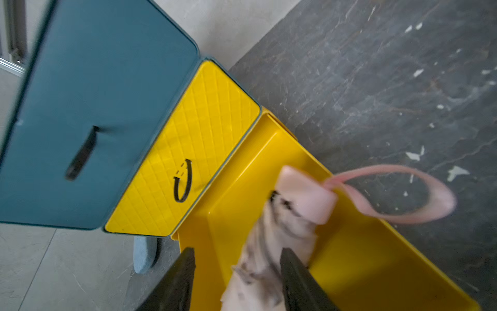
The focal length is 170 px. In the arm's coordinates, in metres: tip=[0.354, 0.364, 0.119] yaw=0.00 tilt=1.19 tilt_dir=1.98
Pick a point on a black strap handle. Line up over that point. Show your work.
Black strap handle: pixel (182, 200)
Spot straight below the gripper: (325, 264)
Offset right in the image ≈ -0.087 m
Offset up in the image ≈ 0.049 m
Image right, in the arm's axes = (cos(yaw), sin(yaw)) = (cos(0.00), sin(0.00)) = (1.000, 0.000)
Image up, in the arm's axes = (-sin(yaw), cos(yaw)) = (0.000, 1.000)
Move = offset right × image right + offset up × image up = -0.087 × (1.000, 0.000) + 0.049 × (0.000, 1.000) = (-0.087, 0.049) m
Goal = tip + move = (0.354, 0.364) + (-0.087, 0.049) = (0.267, 0.413) m
Length of the move = √((-0.087)² + 0.049²) = 0.100 m
Already lined up (within 0.02 m)? 0.100 ≥ 0.02, so no
